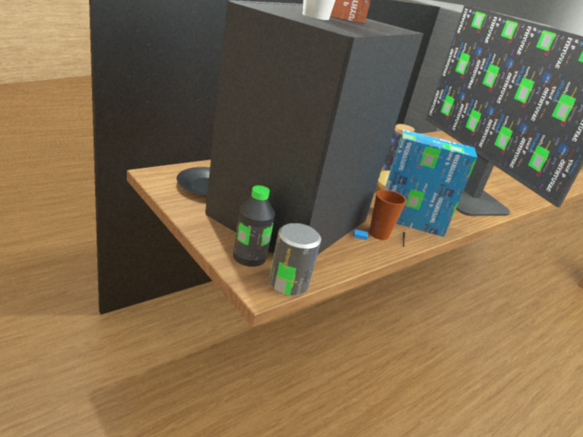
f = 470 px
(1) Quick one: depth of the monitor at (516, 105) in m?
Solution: 1.164 m
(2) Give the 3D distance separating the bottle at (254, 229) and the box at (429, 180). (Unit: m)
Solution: 0.454 m
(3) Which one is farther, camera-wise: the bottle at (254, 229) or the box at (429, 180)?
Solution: the box
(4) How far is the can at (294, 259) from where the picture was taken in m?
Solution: 0.776 m
